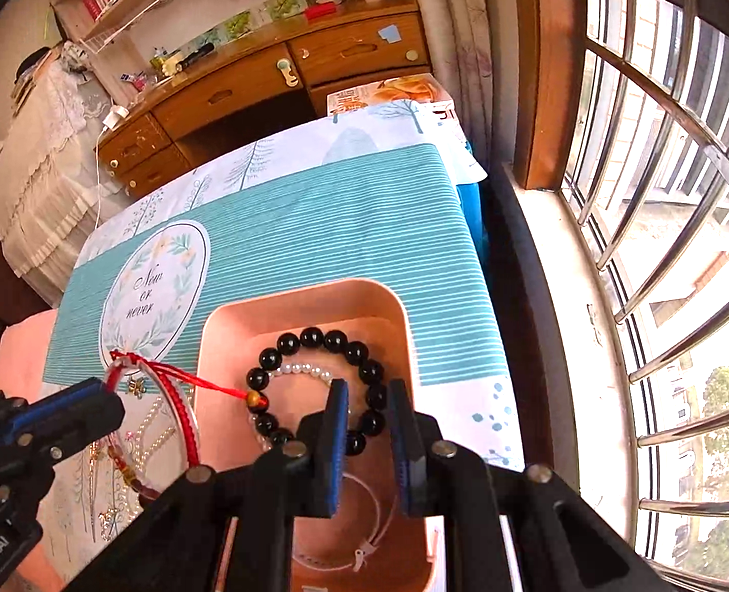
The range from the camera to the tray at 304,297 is 18.1 centimetres.
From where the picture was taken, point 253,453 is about 17.8 centimetres away.
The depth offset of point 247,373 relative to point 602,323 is -28.7 centimetres.
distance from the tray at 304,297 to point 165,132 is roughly 101.5 centimetres
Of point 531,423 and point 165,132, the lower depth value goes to point 531,423.
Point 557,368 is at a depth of 51.3 centimetres.
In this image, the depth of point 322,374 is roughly 18.8 centimetres.
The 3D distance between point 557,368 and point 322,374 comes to 52.2 centimetres.
